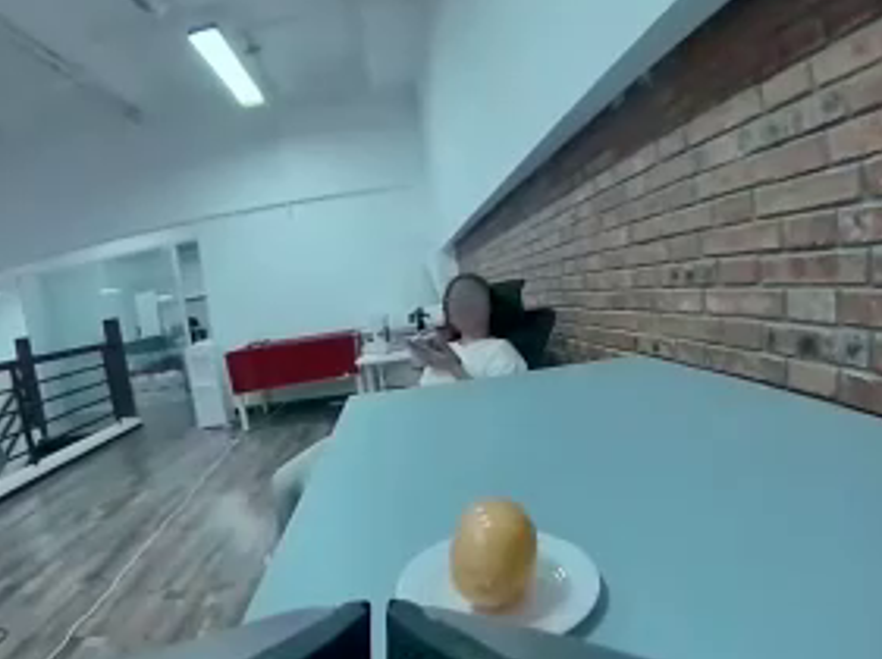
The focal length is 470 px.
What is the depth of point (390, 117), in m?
4.282
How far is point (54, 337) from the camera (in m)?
4.907
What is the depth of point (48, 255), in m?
4.429
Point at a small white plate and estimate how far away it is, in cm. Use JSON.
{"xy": [563, 594], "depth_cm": 31.9}
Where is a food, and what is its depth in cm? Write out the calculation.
Location: (494, 550)
Edge pixels: (450, 555), (535, 555)
Size in the image = 535 - 450 = 85 px
Real size ≈ 5.8 cm
Depth = focal length × real size / size in the image = 470 × 5.8 / 85 = 32.1 cm
